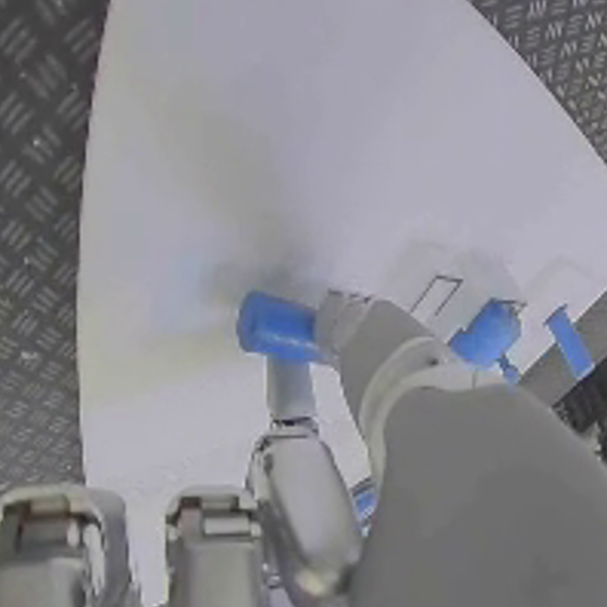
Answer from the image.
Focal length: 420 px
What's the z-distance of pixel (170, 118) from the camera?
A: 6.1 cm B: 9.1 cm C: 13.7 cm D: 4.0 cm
B: 9.1 cm
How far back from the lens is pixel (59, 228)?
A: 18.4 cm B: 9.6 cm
B: 9.6 cm
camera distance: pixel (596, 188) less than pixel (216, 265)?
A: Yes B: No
B: No
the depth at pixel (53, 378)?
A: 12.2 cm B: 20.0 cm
A: 12.2 cm
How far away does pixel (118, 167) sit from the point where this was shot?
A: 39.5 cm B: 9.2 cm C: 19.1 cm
B: 9.2 cm
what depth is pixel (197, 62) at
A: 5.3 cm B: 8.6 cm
B: 8.6 cm
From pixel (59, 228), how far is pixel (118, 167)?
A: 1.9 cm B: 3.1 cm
A: 1.9 cm
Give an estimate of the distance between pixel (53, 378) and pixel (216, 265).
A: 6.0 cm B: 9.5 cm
A: 6.0 cm
